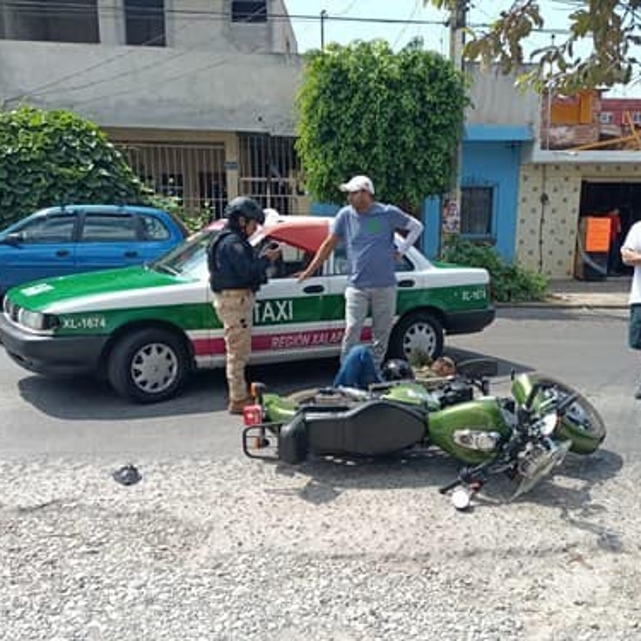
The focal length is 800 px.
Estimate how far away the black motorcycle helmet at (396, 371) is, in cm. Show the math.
Edges: (382, 372), (413, 372)
True span ~ 23.3 cm
Apparent span = 413 - 382 = 31 px
Distance = focal length * true span / apparent span = 800 * 23.3 / 31 = 601.3 cm
